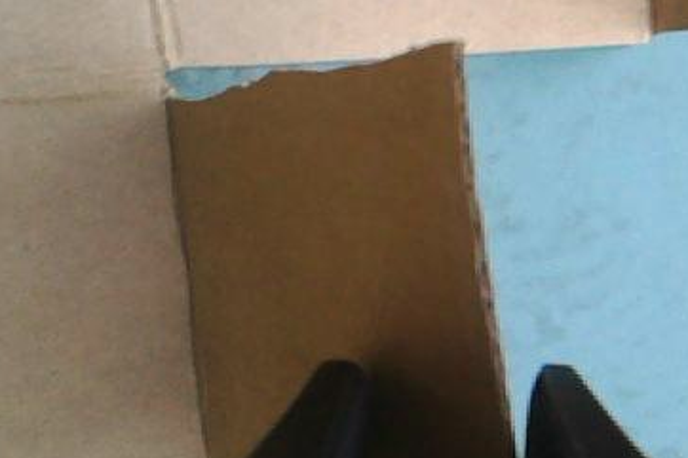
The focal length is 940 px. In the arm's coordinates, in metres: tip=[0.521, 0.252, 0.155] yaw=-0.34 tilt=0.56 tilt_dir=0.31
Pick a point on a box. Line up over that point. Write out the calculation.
Box: pixel (2, 246)
Where the gripper would land: (446, 430)
Error right in the picture ≈ -0.050 m
Error up in the picture ≈ 0.019 m
Picture right, in the arm's axes = (cos(yaw), sin(yaw)) = (cos(-0.34), sin(-0.34)) = (0.943, -0.333)
Picture up, in the arm's axes = (-sin(yaw), cos(yaw)) = (0.333, 0.943)
Move = error right * picture right + error up * picture up = -0.050 * (0.943, -0.333) + 0.019 * (0.333, 0.943) = (-0.041, 0.035) m
Target = tip + move = (0.521, 0.252) + (-0.041, 0.035) = (0.480, 0.287) m
Length of the move = sqrt((-0.041)^2 + 0.035^2) = 0.054 m
Lined up to begin with (within 0.02 m)? 0.054 >= 0.02, so no
